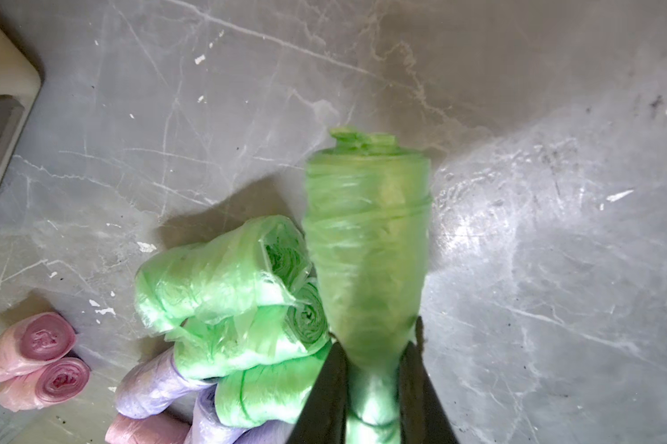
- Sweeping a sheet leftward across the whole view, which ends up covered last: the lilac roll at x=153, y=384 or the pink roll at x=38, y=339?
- the pink roll
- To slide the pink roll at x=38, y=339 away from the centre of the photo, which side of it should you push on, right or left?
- right
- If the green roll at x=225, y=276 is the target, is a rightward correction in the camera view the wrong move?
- yes
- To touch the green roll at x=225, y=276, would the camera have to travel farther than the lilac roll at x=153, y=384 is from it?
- no
